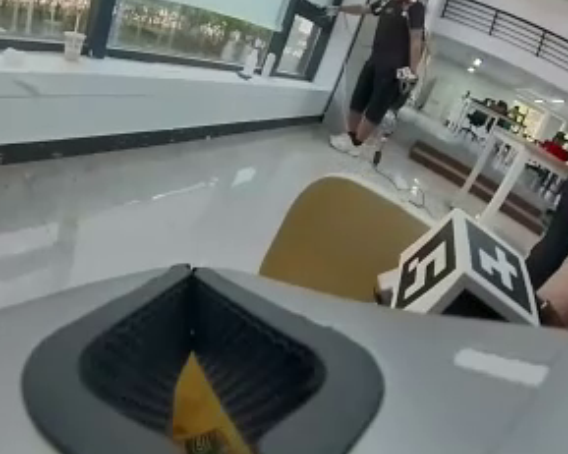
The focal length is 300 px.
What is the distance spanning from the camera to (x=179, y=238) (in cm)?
105.9

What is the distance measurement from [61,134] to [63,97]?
17.1 centimetres

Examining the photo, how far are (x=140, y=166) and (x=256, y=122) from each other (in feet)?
3.813

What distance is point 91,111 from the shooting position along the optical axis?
3.179 feet

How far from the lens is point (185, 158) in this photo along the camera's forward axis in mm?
1499

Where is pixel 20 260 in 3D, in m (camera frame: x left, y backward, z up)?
(0.701, -0.644, -0.151)

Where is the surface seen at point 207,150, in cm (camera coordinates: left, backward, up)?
(43.9, -167.8, 44.0)

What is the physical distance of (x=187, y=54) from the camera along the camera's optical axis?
1.576 m

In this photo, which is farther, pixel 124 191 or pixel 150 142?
pixel 150 142

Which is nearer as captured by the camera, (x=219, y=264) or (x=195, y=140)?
(x=219, y=264)

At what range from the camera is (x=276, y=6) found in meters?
1.972

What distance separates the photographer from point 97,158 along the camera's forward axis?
1.127 m

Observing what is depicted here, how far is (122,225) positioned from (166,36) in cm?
116.2

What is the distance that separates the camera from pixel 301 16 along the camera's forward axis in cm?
231.1

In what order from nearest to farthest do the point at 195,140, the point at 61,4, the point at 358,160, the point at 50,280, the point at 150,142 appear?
1. the point at 50,280
2. the point at 61,4
3. the point at 150,142
4. the point at 195,140
5. the point at 358,160

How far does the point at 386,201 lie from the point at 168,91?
1321 mm

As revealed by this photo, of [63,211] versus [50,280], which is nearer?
[50,280]

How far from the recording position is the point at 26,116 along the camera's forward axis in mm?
748

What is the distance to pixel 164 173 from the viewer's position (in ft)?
4.258

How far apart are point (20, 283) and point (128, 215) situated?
18.21 inches

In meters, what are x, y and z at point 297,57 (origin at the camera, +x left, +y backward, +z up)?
(-0.228, -2.791, 1.692)

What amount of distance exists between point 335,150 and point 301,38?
116.8cm

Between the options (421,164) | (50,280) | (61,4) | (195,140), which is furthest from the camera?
(421,164)
